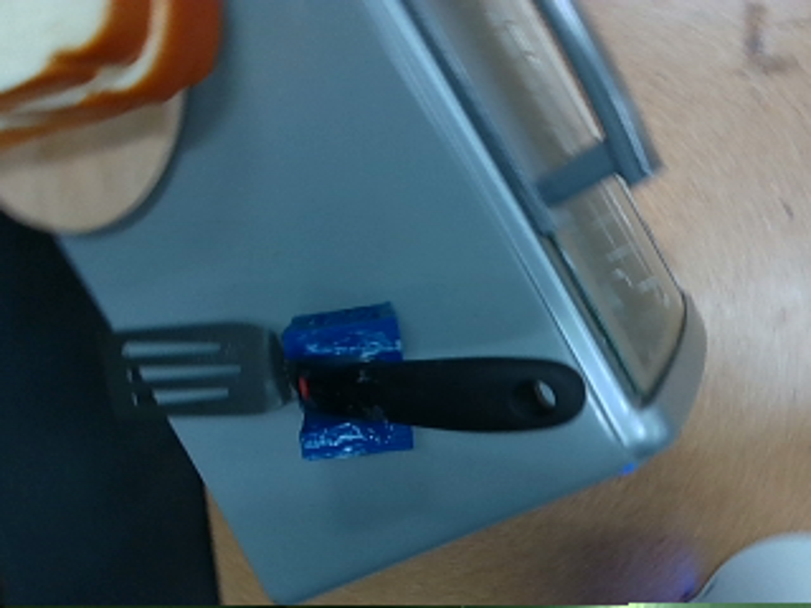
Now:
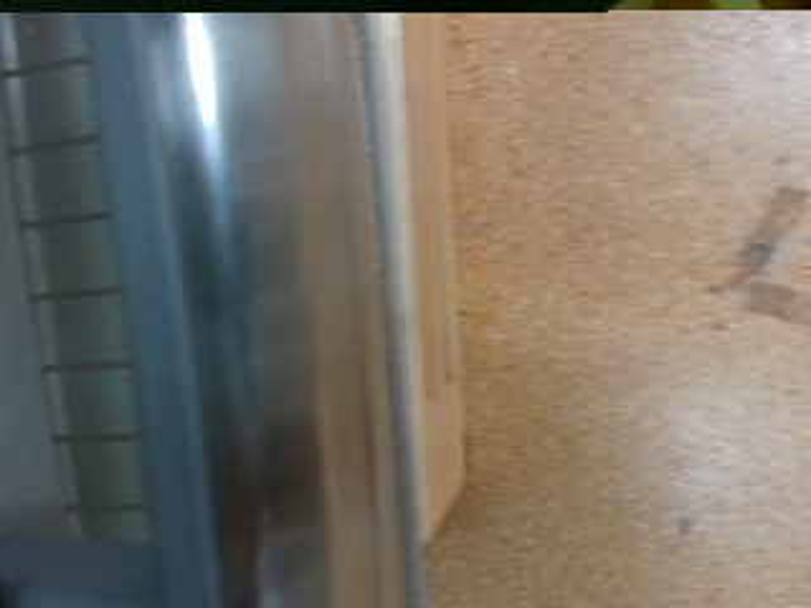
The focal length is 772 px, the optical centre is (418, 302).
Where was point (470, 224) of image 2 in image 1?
hidden
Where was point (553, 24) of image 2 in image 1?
out of view
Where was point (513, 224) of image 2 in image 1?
hidden
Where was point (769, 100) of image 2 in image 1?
out of view
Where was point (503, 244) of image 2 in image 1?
hidden
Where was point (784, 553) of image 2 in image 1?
out of view
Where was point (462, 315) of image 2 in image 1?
hidden
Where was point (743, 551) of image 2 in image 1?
out of view
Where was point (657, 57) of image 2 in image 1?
out of view
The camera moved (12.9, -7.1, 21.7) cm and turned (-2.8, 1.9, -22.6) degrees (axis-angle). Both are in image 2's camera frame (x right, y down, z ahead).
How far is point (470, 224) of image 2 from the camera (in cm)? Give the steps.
In image 1: hidden, so can't triangulate
Depth ≈ 29.9 cm
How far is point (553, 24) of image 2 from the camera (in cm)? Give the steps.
In image 1: out of view, so can't triangulate
Depth ≈ 28.2 cm
